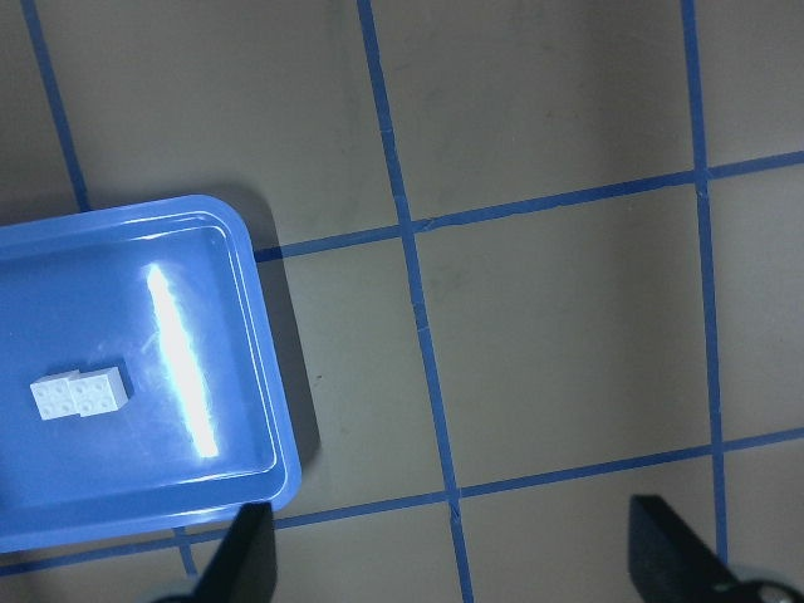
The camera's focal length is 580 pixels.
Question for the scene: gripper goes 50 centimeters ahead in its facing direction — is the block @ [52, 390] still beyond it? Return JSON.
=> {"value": false}
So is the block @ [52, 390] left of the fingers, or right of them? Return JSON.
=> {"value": "left"}
